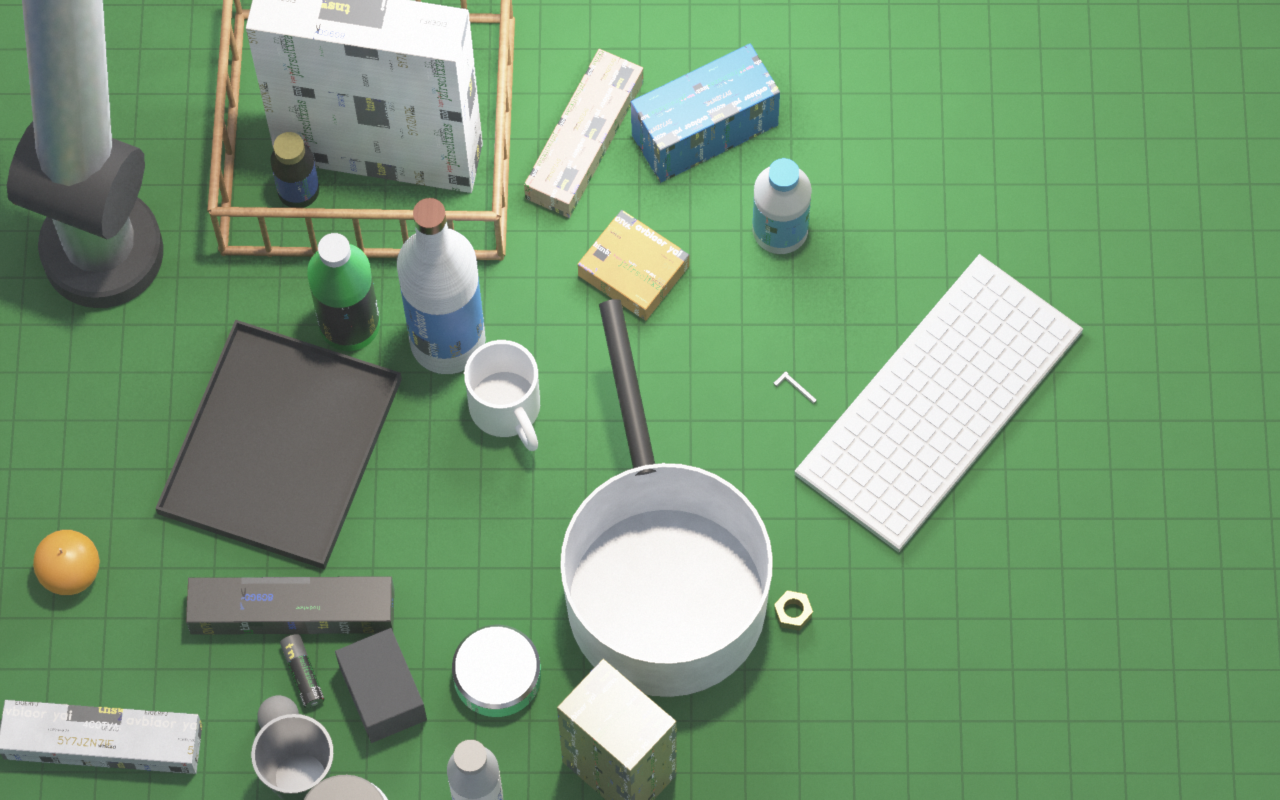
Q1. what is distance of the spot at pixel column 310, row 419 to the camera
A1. Maybe 3.66 m.

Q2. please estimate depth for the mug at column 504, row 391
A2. Looks like 3.67 m.

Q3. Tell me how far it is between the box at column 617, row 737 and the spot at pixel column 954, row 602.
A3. About 0.42 m apart.

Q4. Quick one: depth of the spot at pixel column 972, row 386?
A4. The depth is 3.65 m.

